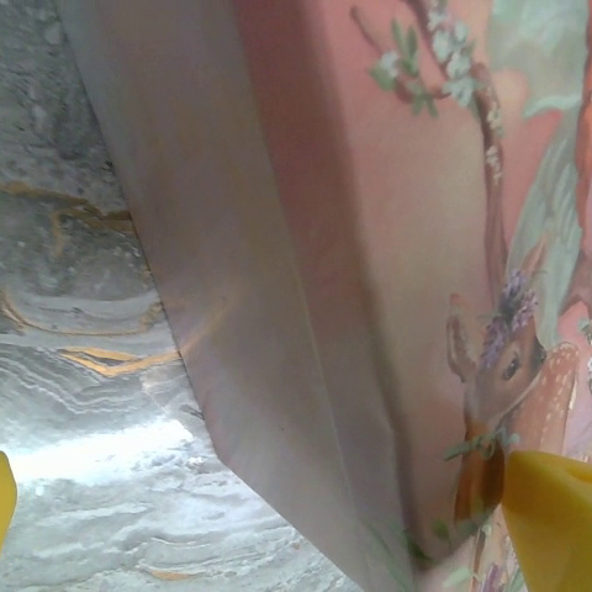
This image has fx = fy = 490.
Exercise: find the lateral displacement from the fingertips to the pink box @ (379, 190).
right by 0.016 m
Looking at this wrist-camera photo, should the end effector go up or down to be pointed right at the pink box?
up
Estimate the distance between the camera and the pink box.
about 0.060 m
